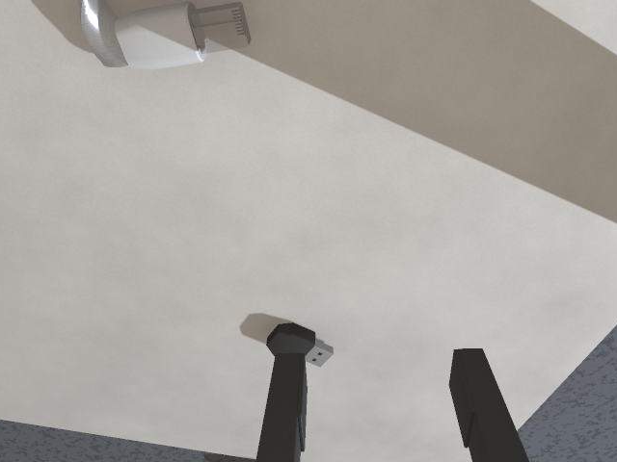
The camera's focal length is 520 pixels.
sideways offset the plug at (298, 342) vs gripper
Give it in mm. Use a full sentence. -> To line the gripper up with the plug at (298, 342), it needs to move 28 mm to the left.
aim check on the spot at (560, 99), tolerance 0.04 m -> no
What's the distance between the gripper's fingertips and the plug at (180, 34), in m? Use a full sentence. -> The gap between the jaw tips and the plug at (180, 34) is about 0.112 m.
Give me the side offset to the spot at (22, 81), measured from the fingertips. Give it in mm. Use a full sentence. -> The left-right offset of the spot at (22, 81) with respect to the end effector is 116 mm to the left.
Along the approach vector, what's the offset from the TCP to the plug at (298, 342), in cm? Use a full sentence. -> The remaining forward travel before the fingers are even with the plug at (298, 342) is 7.7 cm.
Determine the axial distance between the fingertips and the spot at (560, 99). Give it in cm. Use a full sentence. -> The remaining forward travel before the fingers are even with the spot at (560, 99) is 7.6 cm.
